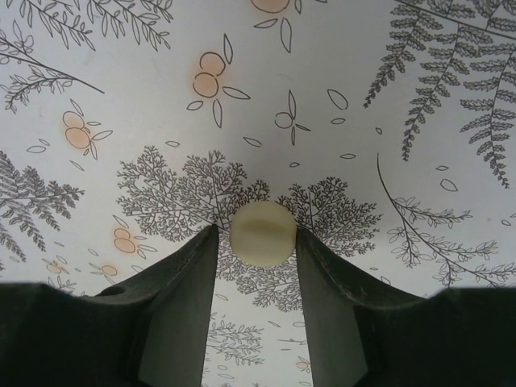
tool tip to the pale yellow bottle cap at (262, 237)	1.2 centimetres
